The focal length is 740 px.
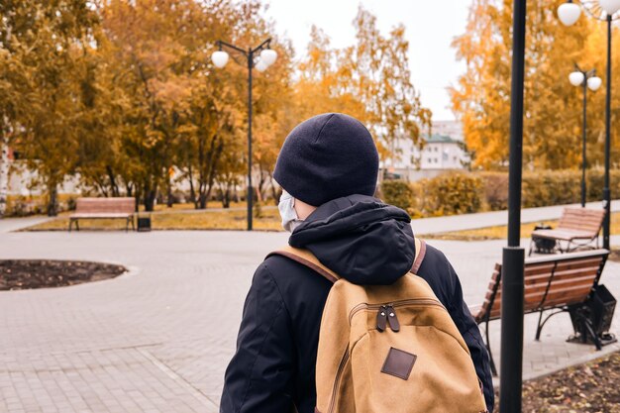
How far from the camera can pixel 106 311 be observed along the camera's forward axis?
28.7 feet

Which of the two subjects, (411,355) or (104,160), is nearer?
(411,355)

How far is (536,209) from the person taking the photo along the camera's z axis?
29.2 metres

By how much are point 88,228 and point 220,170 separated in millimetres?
15648

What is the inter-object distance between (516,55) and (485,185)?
82.5 feet

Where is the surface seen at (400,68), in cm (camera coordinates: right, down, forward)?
(405, -616, 3306)

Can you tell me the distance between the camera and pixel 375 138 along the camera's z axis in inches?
1356

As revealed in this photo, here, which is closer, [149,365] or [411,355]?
[411,355]

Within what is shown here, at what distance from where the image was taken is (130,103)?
28.7 m

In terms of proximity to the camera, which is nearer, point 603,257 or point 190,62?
point 603,257

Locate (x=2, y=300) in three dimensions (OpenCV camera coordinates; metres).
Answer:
(-3.92, 1.20, 9.43)

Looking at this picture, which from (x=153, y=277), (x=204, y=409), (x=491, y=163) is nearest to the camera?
(x=204, y=409)

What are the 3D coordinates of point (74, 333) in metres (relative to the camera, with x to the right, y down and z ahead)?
(-2.39, 1.29, 7.50)

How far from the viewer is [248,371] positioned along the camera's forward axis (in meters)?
1.87

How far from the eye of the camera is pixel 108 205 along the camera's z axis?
71.3 ft

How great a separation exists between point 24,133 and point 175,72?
378 inches

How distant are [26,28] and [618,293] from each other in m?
16.4

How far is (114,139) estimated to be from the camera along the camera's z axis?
86.7 feet

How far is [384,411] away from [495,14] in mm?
40564

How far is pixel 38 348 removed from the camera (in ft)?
22.4

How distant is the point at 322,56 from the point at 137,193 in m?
13.9

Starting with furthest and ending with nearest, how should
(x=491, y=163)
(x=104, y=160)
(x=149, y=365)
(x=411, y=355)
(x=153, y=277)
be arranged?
(x=491, y=163) → (x=104, y=160) → (x=153, y=277) → (x=149, y=365) → (x=411, y=355)

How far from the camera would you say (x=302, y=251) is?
1.91 m
